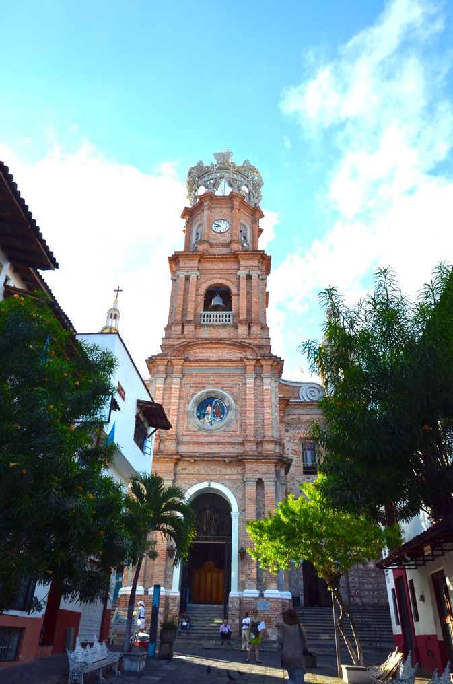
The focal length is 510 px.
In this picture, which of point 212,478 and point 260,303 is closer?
point 212,478

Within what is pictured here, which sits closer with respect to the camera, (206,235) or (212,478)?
(212,478)

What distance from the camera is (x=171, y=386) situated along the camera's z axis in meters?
27.2

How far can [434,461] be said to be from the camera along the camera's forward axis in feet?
29.9

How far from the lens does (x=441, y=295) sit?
361 inches

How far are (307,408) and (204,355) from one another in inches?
282

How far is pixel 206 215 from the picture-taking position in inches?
1308

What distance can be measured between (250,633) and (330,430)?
34.9ft

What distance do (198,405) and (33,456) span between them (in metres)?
20.8

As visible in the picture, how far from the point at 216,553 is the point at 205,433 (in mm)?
6297

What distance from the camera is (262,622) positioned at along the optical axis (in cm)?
1934

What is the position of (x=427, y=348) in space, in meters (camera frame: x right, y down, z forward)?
(3.27, 0.10, 8.28)

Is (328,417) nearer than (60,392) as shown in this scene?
No

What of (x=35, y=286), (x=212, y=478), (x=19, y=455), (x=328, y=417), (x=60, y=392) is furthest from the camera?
(x=212, y=478)

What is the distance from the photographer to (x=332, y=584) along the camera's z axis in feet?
44.6

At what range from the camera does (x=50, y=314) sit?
8.18 meters

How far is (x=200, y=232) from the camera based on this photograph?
33281mm

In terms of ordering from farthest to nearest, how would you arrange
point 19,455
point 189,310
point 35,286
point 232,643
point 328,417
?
point 189,310
point 232,643
point 35,286
point 328,417
point 19,455

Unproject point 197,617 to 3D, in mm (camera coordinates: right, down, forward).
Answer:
(-1279, 12177, 22438)

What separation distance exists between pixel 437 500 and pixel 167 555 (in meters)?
16.9

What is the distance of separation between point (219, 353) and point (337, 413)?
18.5 m

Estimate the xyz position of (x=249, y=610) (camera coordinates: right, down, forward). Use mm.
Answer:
(955, 11198, 21203)

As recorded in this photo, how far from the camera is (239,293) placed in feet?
98.0
